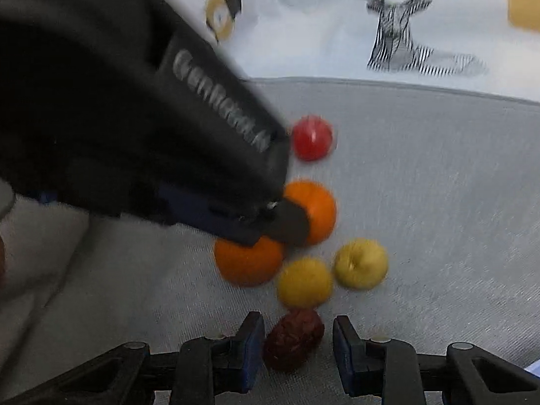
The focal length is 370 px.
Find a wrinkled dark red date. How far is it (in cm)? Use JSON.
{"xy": [297, 334], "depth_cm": 16.5}
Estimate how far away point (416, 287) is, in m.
0.190
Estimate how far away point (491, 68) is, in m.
0.310
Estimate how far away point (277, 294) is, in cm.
19.5
